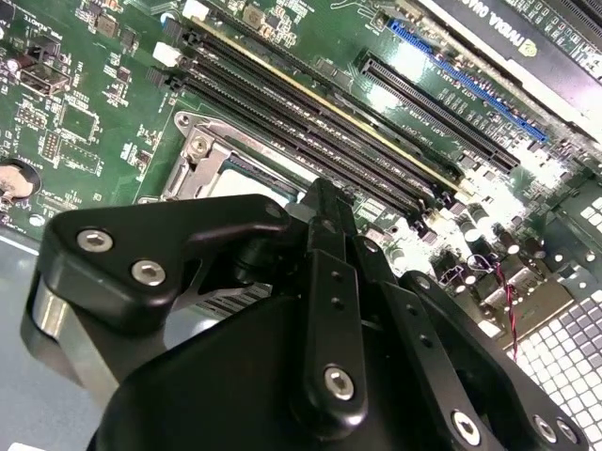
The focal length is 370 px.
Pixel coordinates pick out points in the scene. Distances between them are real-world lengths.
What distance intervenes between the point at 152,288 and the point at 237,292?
44 mm

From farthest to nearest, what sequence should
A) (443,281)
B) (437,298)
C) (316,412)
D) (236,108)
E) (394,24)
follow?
(443,281)
(236,108)
(394,24)
(437,298)
(316,412)

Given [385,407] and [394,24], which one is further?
[394,24]

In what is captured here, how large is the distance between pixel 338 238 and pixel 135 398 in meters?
0.076

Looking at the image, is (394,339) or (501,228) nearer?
(394,339)

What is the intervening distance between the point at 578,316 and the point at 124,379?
209 millimetres

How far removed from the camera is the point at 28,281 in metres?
0.207

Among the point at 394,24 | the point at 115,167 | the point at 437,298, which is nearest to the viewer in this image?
the point at 437,298

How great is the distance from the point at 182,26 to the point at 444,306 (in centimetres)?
13.8

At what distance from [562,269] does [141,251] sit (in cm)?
20.6

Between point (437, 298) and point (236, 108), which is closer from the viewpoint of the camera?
point (437, 298)

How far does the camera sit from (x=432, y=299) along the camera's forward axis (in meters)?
0.112

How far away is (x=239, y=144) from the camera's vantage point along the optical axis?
7.30 inches

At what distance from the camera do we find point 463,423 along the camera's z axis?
65 mm

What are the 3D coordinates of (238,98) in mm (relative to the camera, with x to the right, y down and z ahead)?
(-29, -59, 173)

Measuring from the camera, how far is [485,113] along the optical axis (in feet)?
0.568

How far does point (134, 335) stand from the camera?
0.070 m

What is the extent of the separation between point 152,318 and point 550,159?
0.651ft

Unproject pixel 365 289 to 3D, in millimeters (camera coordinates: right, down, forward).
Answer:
(19, 19, 105)

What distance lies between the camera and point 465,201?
18.0 centimetres

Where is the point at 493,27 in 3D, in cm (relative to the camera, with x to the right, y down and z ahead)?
(4.9, -5.0, 9.4)

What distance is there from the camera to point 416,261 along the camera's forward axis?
0.222m

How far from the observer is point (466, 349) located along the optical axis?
3.84 inches
